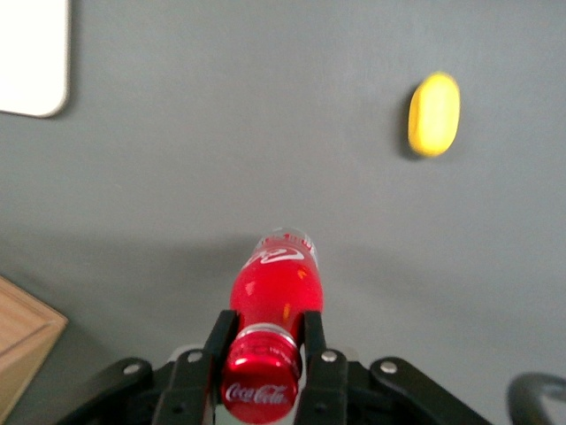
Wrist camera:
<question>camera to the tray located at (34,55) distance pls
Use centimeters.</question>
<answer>Approx. 38.0 cm.</answer>
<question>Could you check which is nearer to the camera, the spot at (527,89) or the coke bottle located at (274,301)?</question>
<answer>The coke bottle located at (274,301).</answer>
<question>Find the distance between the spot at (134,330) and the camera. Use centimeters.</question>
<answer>Approx. 45.8 cm.</answer>
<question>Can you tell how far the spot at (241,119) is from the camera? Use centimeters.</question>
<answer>Approx. 40.1 cm.</answer>
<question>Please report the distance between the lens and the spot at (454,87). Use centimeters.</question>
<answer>Approx. 36.1 cm.</answer>
